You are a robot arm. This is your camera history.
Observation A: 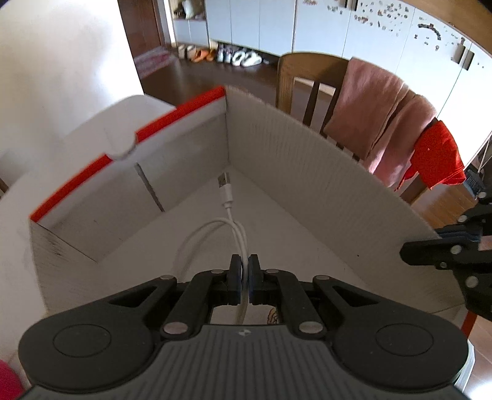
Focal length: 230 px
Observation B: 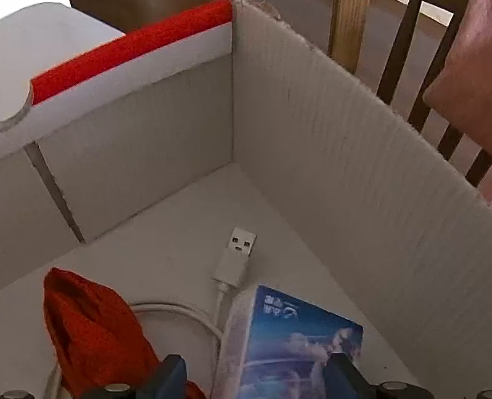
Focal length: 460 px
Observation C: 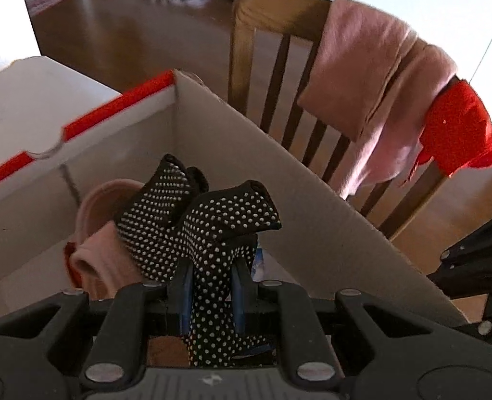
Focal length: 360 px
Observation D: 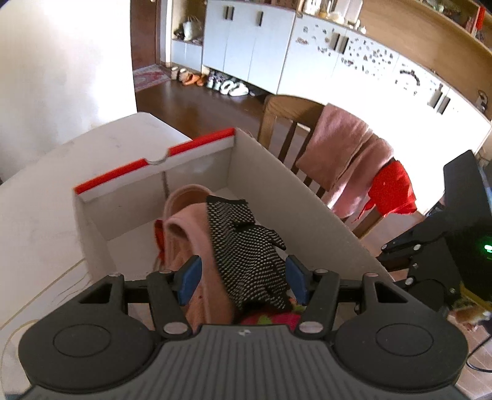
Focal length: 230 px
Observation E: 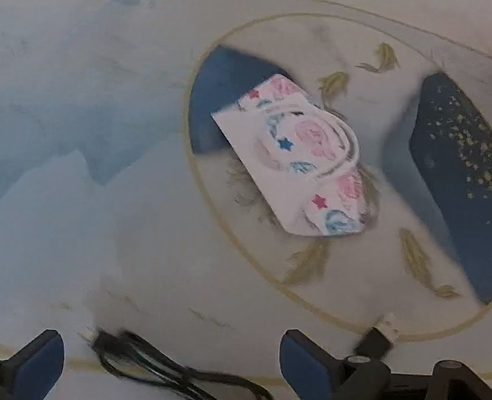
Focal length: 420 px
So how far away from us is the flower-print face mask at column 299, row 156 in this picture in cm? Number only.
23.8

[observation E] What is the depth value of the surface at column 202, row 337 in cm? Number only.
18.1

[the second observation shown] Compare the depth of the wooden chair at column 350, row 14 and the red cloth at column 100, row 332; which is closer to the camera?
red cloth

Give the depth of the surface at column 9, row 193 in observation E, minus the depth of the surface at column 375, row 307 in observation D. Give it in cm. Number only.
13.0

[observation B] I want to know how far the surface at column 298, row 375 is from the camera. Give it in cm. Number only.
15.5

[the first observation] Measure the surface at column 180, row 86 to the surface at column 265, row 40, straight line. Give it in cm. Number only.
84.7

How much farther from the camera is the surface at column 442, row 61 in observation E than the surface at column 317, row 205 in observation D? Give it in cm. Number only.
11.2

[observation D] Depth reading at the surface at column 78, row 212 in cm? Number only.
17.3

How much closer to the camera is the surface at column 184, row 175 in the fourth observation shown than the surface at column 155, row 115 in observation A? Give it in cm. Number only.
6.3

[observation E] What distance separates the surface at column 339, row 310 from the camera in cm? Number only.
20.2

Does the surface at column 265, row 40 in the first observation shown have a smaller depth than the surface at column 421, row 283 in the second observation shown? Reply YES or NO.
NO.

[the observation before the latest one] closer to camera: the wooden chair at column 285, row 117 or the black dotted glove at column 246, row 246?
black dotted glove

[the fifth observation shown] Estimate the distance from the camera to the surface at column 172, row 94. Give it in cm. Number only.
24.5

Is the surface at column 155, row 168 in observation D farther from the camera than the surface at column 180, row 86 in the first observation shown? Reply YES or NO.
NO.

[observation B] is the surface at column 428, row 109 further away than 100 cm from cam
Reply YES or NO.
NO.

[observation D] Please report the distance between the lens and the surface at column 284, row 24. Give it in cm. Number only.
139.9

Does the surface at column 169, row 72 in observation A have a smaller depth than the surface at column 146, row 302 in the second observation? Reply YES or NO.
NO.

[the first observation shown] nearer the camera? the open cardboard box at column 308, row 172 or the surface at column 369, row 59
open cardboard box at column 308, row 172

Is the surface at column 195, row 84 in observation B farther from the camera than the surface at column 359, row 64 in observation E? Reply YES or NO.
NO.

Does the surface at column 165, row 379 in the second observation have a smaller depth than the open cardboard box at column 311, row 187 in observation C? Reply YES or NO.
YES.

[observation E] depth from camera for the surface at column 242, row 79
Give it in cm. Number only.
26.3

